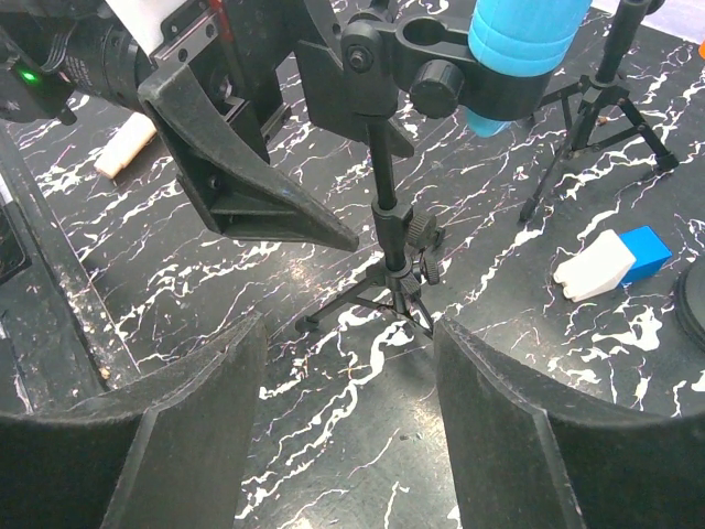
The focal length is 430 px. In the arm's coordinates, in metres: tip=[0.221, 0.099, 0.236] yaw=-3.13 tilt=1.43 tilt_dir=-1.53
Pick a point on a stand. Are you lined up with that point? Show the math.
Stand: at (603, 90)
Going straight down, the gripper lands at: (394, 445)
Error right in the image ≈ 0.193 m
Error up in the image ≈ 0.254 m
Image right, in the arm's axes = (cos(yaw), sin(yaw)) = (cos(-3.13), sin(-3.13)) = (-1.000, -0.012)
Image up, in the arm's axes = (-sin(yaw), cos(yaw)) = (0.012, -1.000)
Move = error right · image right + error up · image up = 0.193 · (-1.000, -0.012) + 0.254 · (0.012, -1.000) = (-0.190, -0.256) m
Goal = tip + move = (0.221, 0.099) + (-0.190, -0.256) = (0.031, -0.157) m
Length of the move = √((-0.190)² + (-0.256)²) = 0.319 m
Lined up (within 0.02 m)? 0.319 ≥ 0.02, so no
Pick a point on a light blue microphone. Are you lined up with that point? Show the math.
Light blue microphone: at (520, 38)
Going straight down, the gripper lands at: (394, 445)
Error right in the image ≈ 0.061 m
Error up in the image ≈ 0.063 m
Image right, in the arm's axes = (cos(yaw), sin(yaw)) = (cos(-3.13), sin(-3.13)) = (-1.000, -0.012)
Image up, in the arm's axes = (-sin(yaw), cos(yaw)) = (0.012, -1.000)
Move = error right · image right + error up · image up = 0.061 · (-1.000, -0.012) + 0.063 · (0.012, -1.000) = (-0.060, -0.064) m
Goal = tip + move = (0.221, 0.099) + (-0.060, -0.064) = (0.161, 0.035) m
Length of the move = √((-0.060)² + (-0.064)²) = 0.088 m
Lined up (within 0.02 m)? 0.088 ≥ 0.02, so no
